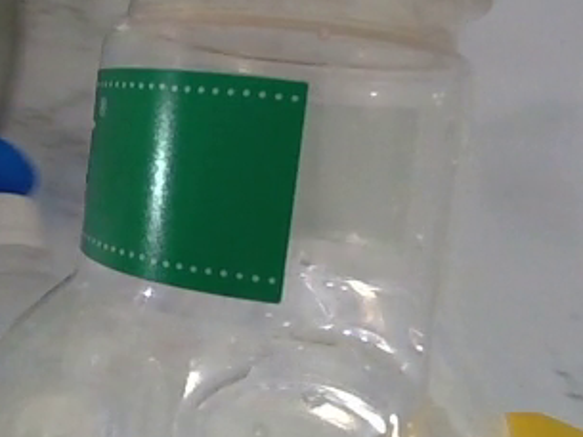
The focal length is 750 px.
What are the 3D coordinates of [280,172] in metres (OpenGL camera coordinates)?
(-0.001, 0.004, -0.070)

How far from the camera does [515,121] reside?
0.195 metres

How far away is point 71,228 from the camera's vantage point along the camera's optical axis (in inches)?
11.20

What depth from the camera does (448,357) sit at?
0.639ft

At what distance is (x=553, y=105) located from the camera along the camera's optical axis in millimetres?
190

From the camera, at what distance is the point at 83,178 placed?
0.286 meters

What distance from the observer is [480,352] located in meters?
0.190

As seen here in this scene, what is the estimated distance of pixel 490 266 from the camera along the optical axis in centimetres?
19.2

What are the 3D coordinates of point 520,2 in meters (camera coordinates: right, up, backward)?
(0.059, 0.056, -0.199)

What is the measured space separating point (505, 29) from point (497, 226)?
0.052m

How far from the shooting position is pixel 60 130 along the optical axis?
29.9cm

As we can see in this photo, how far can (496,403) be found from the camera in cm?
18.6

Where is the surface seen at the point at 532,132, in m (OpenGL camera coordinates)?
(0.059, 0.021, -0.192)
